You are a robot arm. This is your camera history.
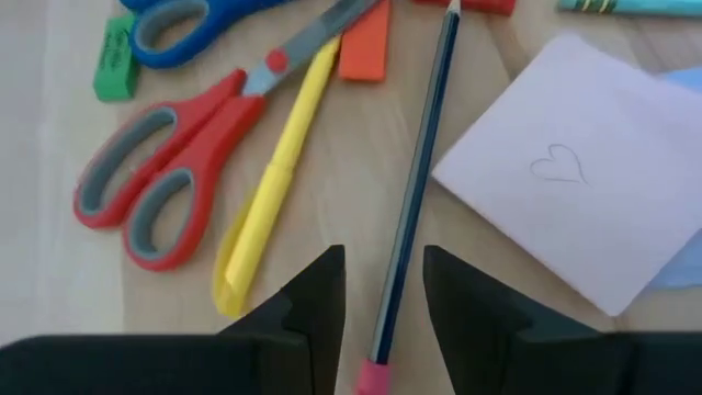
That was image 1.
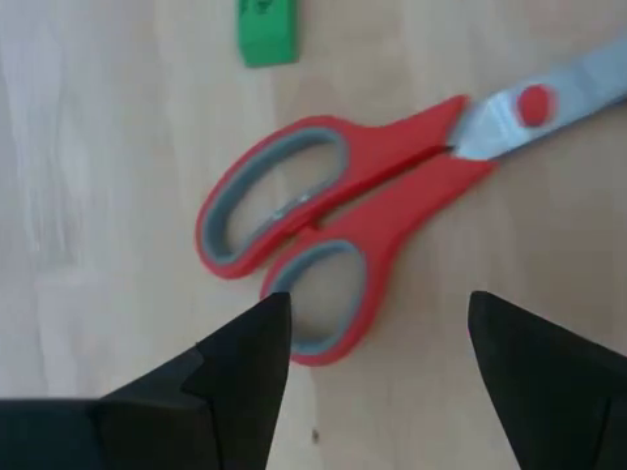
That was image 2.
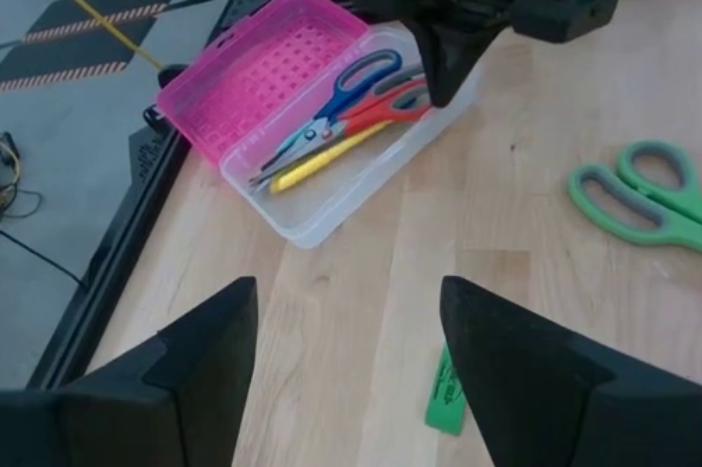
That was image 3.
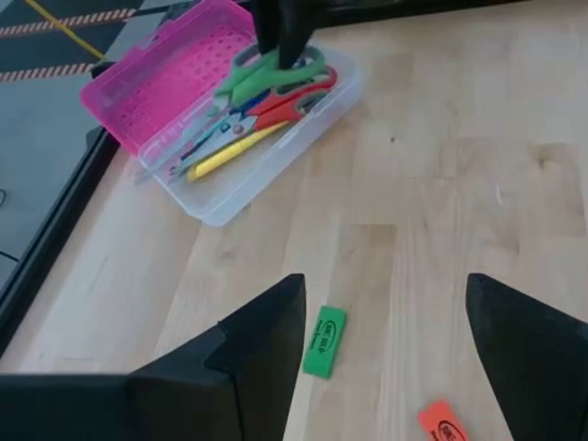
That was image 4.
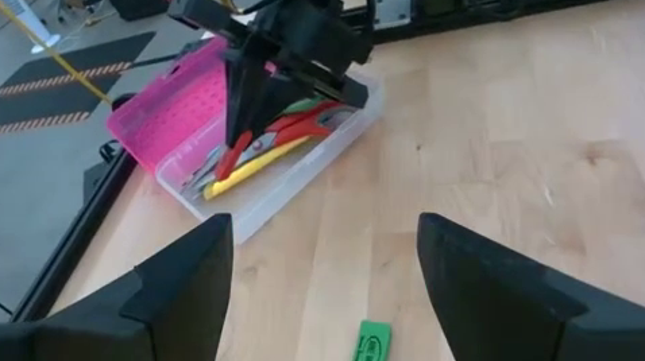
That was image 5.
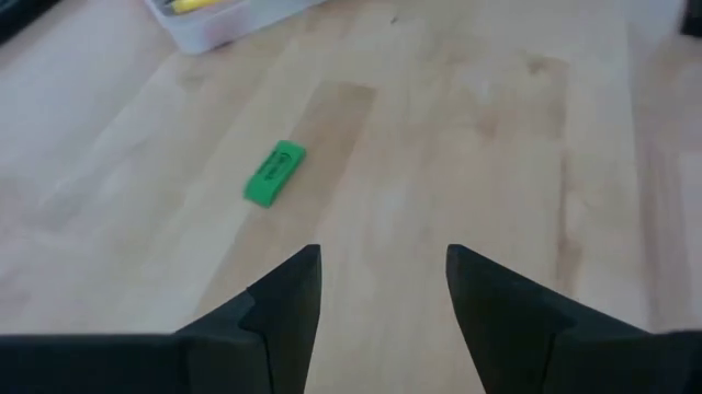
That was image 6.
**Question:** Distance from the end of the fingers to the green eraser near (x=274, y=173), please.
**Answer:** Approximately 145 mm

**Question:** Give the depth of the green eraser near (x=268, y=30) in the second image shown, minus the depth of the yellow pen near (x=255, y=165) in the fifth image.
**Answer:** -296 mm

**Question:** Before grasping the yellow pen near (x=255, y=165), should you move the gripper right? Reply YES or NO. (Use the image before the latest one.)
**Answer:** NO

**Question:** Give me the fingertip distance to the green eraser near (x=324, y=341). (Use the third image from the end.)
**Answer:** Approximately 189 mm

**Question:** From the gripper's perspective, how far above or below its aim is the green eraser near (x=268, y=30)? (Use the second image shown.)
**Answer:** 73 mm up

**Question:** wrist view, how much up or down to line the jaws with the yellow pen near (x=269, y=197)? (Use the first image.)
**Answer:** 6 mm up

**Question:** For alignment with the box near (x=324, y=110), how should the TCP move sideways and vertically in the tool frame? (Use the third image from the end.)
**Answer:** 38 mm left, 28 mm up

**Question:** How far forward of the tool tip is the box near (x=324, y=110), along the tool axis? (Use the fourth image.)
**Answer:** Approximately 292 mm

